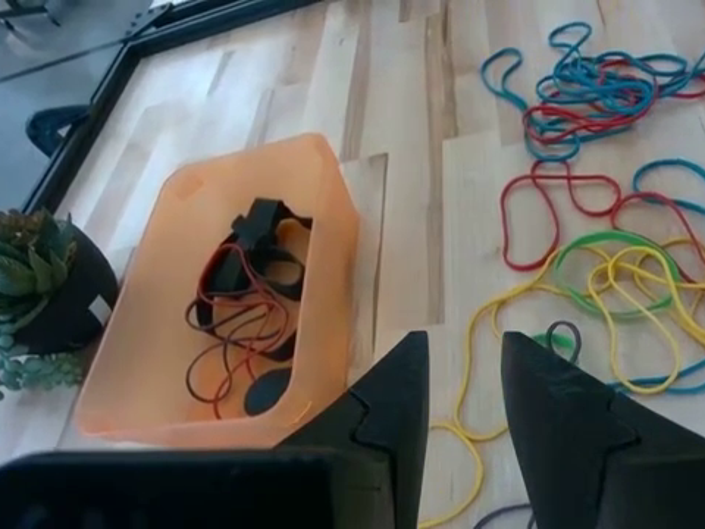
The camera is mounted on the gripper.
To line up with the gripper, the translucent orange bin located at (135,406) should be shifted sideways, as seen in the image, to the right.
Sliding the small potted plant over to the translucent orange bin located at (135,406) would move it in the image in this vertical direction: down.
Decreasing the gripper's distance from the small potted plant requires a lateral move to the left.
